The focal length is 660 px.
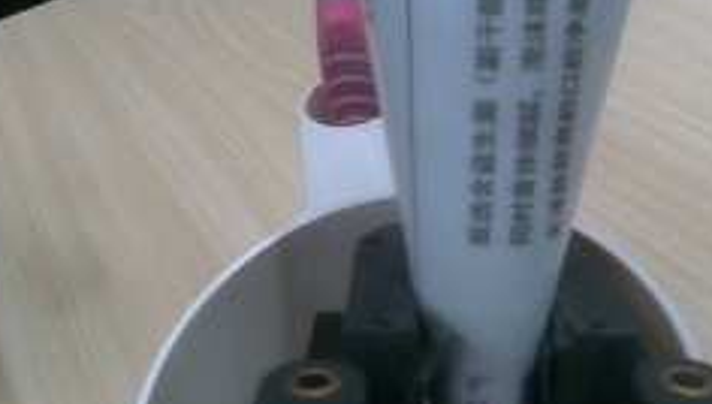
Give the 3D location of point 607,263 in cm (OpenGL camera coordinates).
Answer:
(3.2, -0.8, -8.2)

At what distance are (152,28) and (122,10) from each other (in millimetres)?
39

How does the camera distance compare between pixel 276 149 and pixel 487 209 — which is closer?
pixel 487 209

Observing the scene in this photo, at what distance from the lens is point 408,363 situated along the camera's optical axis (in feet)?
0.238

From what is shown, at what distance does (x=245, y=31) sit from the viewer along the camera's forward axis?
0.375 metres

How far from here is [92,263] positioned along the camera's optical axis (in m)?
0.261

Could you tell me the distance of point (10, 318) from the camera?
24.9 cm

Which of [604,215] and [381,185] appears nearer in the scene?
[381,185]

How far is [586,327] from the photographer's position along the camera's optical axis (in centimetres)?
7.1

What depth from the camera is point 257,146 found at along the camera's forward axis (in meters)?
0.297

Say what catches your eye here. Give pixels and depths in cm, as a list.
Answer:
- toothbrush (345, 19): 13.1 cm
- tube (517, 97): 5.9 cm

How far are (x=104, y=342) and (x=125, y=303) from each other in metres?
0.017

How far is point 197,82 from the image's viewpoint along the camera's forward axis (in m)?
0.344

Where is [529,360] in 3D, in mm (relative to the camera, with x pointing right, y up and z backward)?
(21, -19, -76)

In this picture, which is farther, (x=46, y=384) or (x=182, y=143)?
(x=182, y=143)

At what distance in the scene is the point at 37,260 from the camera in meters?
0.269

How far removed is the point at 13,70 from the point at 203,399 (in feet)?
1.188

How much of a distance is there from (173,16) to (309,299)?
13.57 inches
